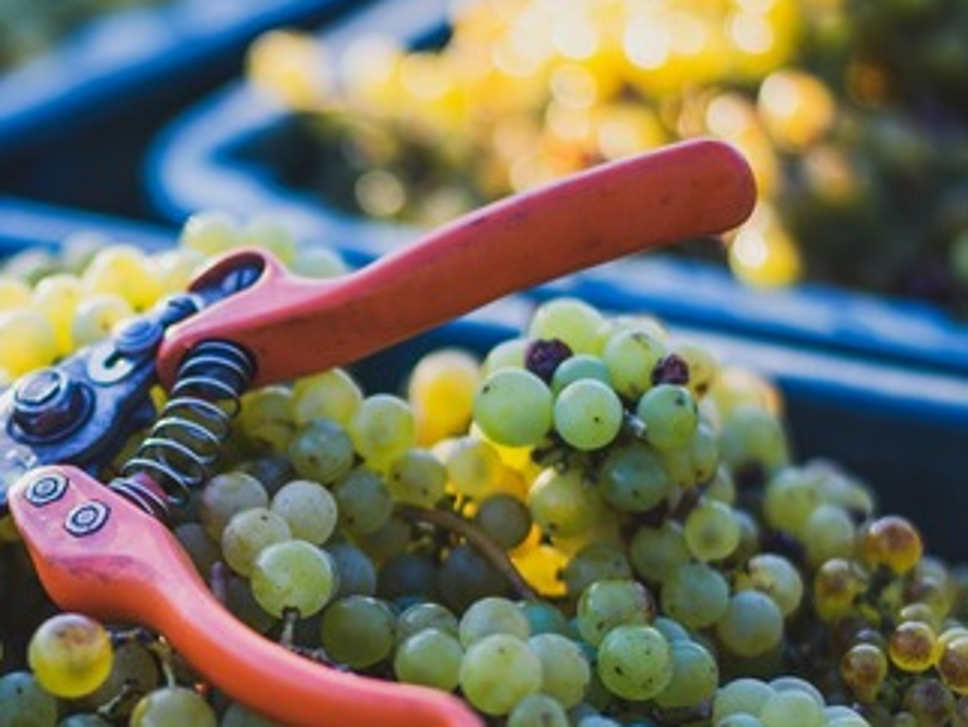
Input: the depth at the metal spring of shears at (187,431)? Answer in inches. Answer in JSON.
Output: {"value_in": 25.2}
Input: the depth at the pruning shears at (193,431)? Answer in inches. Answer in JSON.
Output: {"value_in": 25.2}
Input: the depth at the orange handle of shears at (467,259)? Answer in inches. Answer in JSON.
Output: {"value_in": 25.8}
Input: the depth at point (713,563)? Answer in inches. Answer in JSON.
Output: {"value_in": 26.0}
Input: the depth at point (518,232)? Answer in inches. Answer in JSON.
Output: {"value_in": 25.6}
